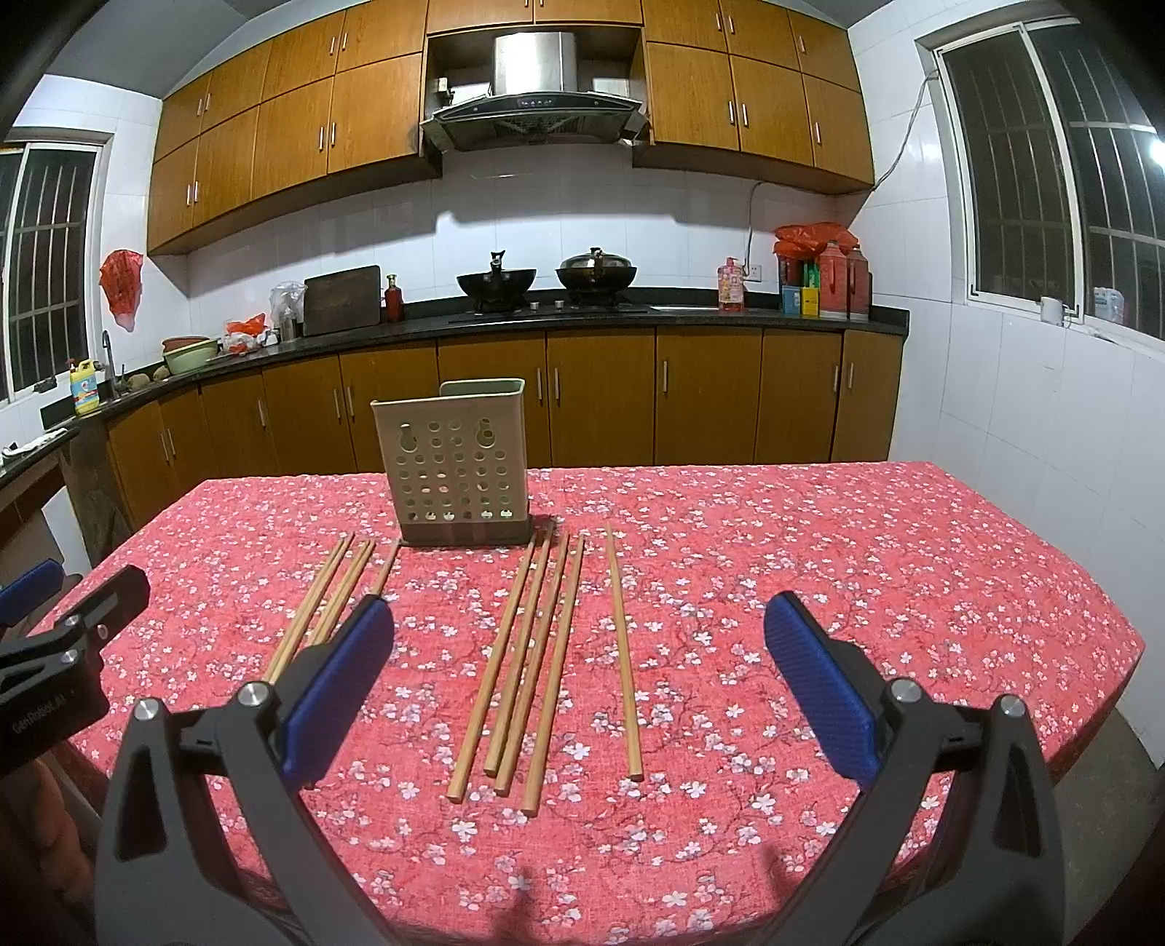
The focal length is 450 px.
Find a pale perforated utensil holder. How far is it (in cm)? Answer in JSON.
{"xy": [455, 448], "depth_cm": 37.5}
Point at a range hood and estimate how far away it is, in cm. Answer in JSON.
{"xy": [536, 103], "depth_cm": 123.7}
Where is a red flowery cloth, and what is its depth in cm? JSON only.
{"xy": [900, 559], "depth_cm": 35.2}
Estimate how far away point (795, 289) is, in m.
1.813
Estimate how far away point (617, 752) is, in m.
0.209
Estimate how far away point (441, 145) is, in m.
1.514
